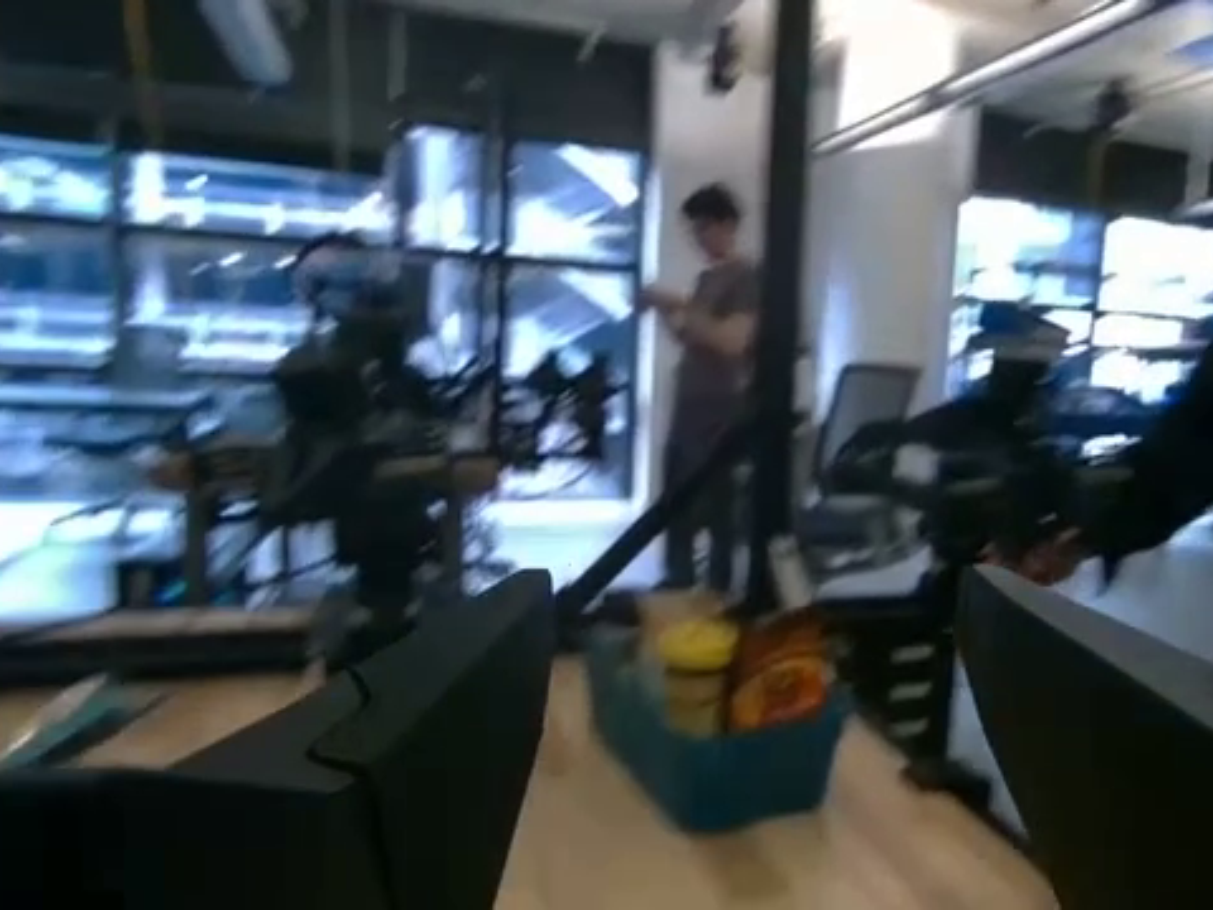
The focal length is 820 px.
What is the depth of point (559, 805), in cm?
51.0
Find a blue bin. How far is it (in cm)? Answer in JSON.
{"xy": [726, 782], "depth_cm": 48.1}
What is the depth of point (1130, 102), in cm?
492.2
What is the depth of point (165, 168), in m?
4.092
